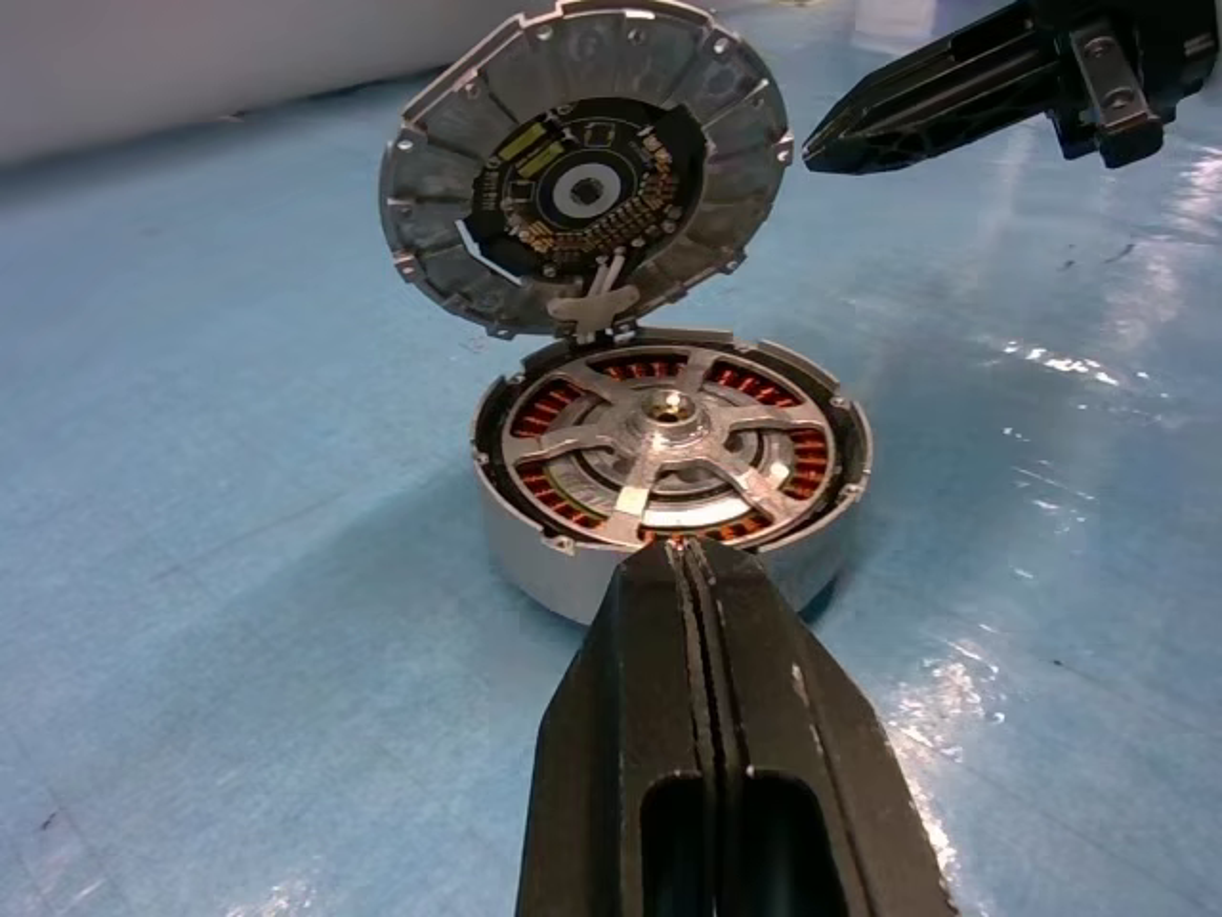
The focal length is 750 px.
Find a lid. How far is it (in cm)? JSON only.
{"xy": [587, 170], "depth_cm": 15.6}
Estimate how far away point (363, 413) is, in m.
0.231
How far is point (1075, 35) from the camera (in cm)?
19.3
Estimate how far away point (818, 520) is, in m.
0.157
